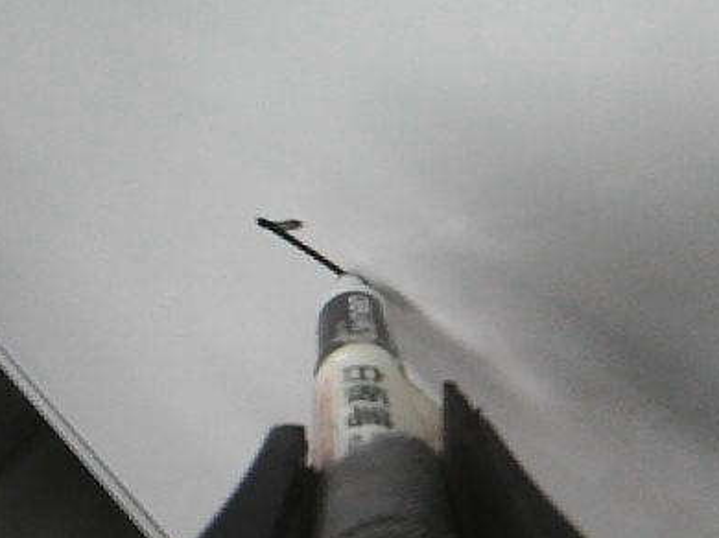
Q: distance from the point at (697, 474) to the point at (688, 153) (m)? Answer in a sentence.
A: From the point at (697, 474) to the point at (688, 153) it is 0.058 meters.
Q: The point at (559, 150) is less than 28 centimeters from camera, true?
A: Yes.
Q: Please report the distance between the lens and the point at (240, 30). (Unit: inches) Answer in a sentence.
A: The point at (240, 30) has a depth from the camera of 7.6 inches.
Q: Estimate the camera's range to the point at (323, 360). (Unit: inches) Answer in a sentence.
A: The camera sees the point at (323, 360) at a depth of 5.3 inches.
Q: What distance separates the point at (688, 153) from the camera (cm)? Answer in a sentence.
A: The range from the camera to the point at (688, 153) is 12.9 centimeters.
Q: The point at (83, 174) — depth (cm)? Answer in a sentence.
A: The point at (83, 174) has a depth from the camera of 29.3 centimeters.
